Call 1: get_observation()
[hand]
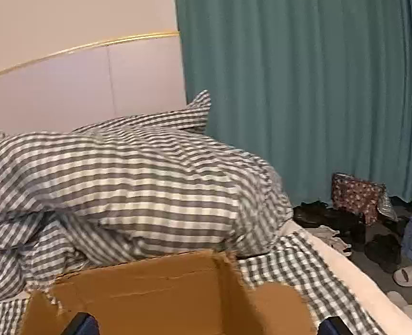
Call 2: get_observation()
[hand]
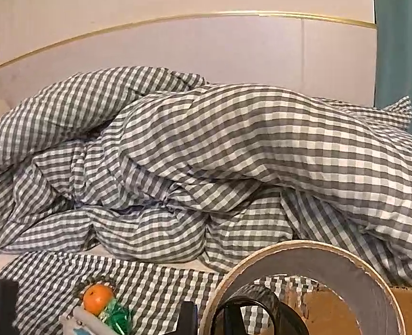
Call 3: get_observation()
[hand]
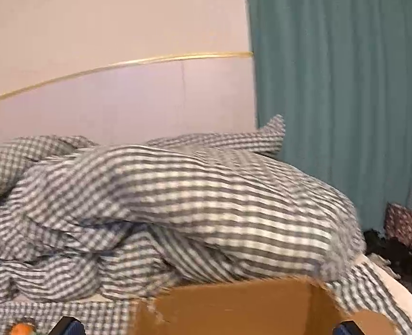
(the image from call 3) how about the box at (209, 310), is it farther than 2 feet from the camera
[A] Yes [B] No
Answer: B
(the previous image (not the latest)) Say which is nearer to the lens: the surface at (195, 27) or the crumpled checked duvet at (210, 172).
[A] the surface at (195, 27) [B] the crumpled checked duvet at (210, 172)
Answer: B
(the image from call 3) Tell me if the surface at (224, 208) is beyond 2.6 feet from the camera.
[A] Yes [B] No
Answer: B
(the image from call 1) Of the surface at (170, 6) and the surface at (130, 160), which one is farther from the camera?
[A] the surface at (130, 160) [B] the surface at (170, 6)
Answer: B
